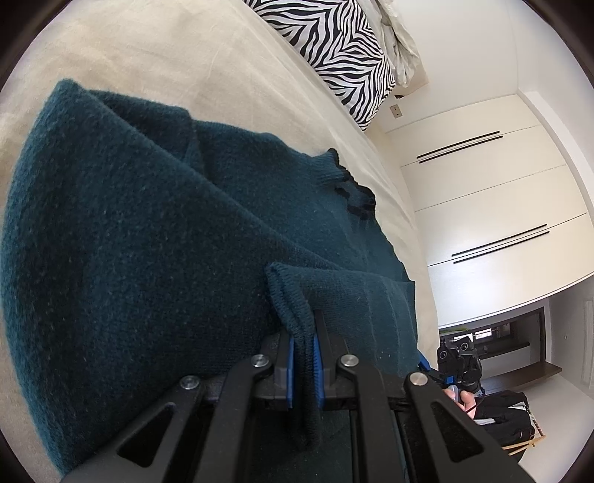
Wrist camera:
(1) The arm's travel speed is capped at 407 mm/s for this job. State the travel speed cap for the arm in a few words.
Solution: 407 mm/s
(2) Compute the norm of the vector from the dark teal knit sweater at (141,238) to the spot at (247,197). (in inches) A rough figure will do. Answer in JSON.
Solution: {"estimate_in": 2}
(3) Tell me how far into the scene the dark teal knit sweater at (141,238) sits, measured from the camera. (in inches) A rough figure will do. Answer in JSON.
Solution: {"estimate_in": 2}
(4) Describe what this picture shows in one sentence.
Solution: A gripper is pinching a dark teal knit garment lying on a cream-covered bed, with a zebra-striped cushion and pale cabinets with dark handles in the background.
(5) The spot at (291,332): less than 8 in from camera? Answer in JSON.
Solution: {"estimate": true}
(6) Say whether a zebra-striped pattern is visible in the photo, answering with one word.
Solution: Yes
